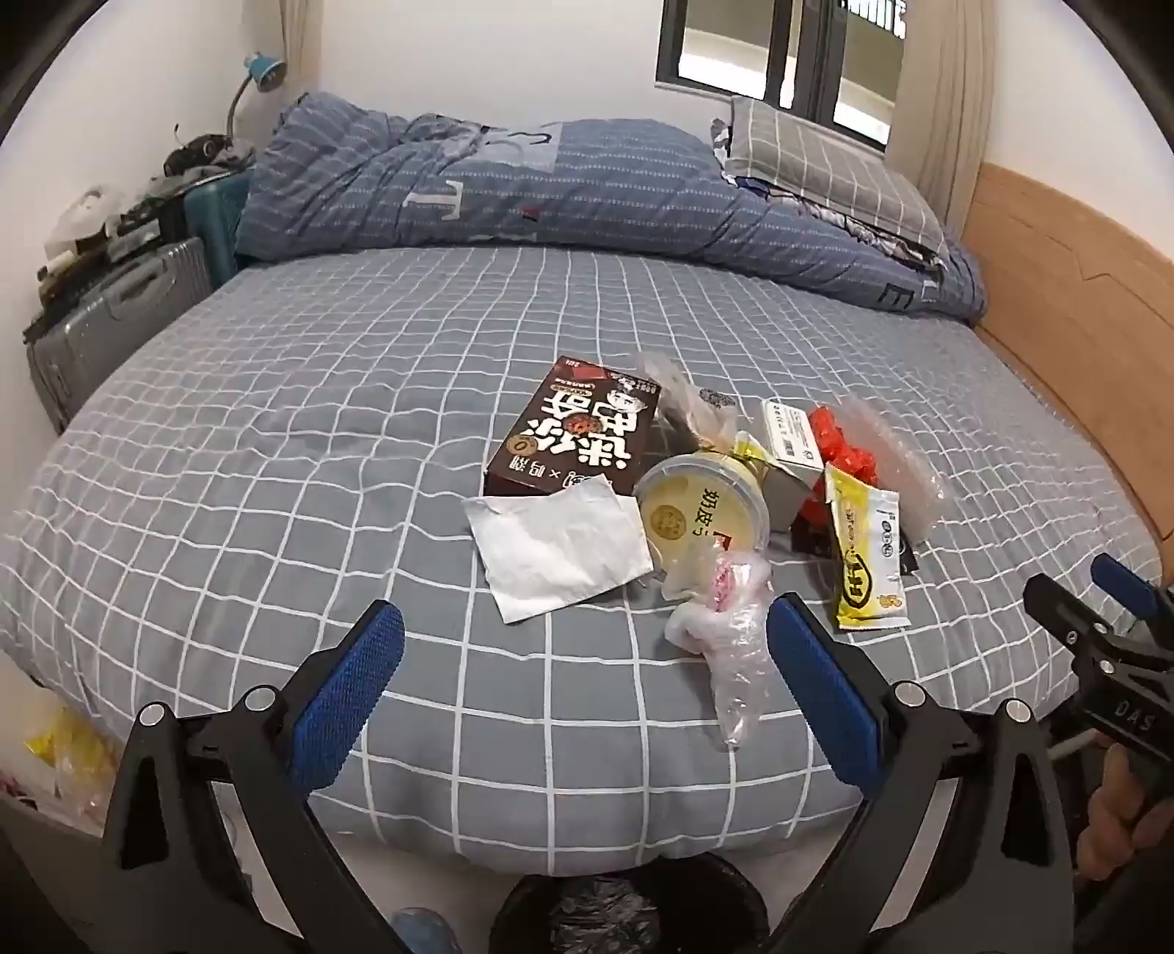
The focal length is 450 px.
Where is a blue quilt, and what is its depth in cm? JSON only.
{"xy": [344, 177], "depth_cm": 69.5}
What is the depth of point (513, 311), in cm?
58.8
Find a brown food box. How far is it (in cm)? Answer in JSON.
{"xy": [585, 422], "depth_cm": 32.1}
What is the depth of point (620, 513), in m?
0.263
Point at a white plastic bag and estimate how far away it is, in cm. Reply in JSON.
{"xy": [719, 624], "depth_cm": 20.7}
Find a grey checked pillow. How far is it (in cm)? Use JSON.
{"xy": [776, 147], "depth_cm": 77.1}
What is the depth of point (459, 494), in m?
0.314
